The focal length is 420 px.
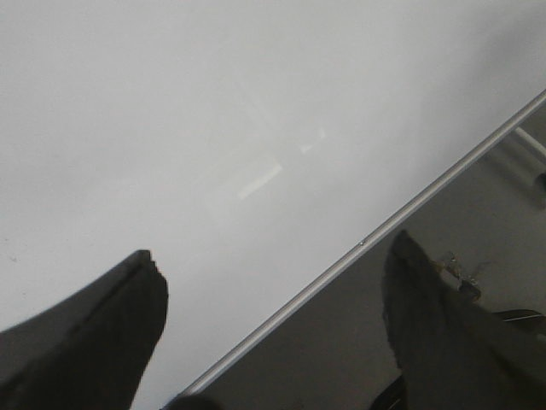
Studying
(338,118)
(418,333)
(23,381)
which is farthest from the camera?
(338,118)

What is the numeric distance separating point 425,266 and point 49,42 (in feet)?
0.813

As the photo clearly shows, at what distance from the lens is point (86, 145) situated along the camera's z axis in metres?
0.283

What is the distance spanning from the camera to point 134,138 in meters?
0.295

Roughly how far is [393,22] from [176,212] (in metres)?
0.240

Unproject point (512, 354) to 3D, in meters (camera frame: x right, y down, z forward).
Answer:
(0.040, 0.028, 0.071)

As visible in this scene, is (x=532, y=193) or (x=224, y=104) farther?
(x=532, y=193)

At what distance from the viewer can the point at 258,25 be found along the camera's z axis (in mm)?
303

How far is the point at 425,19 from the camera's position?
368 millimetres

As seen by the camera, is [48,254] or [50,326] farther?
[48,254]

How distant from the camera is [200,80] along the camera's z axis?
0.299 m

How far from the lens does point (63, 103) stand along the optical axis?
26.6 centimetres

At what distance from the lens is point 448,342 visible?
0.084 metres

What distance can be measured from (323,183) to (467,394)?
319 mm

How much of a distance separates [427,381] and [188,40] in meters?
0.255

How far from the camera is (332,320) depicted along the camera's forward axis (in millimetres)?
972

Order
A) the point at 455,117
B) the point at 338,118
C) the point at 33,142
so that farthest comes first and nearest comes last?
the point at 455,117 > the point at 338,118 > the point at 33,142

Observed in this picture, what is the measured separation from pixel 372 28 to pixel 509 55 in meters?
0.187

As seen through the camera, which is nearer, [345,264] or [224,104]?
[224,104]

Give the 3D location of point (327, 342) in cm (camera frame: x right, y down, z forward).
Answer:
(12.3, 36.2, 97.1)

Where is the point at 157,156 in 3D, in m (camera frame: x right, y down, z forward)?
(-0.085, -0.021, 0.307)

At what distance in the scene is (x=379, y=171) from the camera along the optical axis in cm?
42.3

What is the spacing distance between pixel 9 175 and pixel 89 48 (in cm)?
9.6
